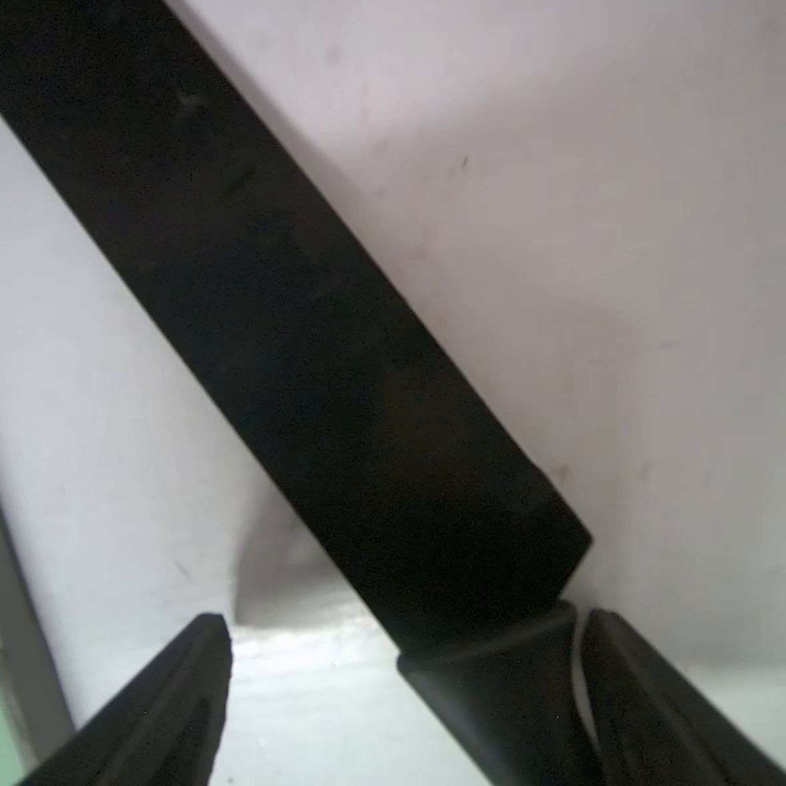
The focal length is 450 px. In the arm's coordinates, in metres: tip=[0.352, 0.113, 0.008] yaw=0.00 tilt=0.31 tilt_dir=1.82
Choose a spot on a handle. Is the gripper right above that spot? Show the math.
Handle: pixel (498, 684)
Spot straight below the gripper: (403, 641)
Offset right in the picture ≈ 0.019 m
Offset up in the picture ≈ -0.001 m
Picture right, in the arm's axes = (cos(yaw), sin(yaw)) = (cos(0.00), sin(0.00)) = (1.000, 0.000)
Picture up, in the arm's axes = (-sin(yaw), cos(yaw)) = (0.000, 1.000)
Move = offset right × picture right + offset up × picture up = 0.019 × (1.000, 0.000) + (-0.001) × (0.000, 1.000) = (0.019, -0.001) m
New position = tip + move = (0.352, 0.113) + (0.019, -0.001) = (0.371, 0.112) m
Distance to move = √(0.019² + (-0.001)²) = 0.019 m
Lined up (within 0.02 m)? 0.019 < 0.02, so yes
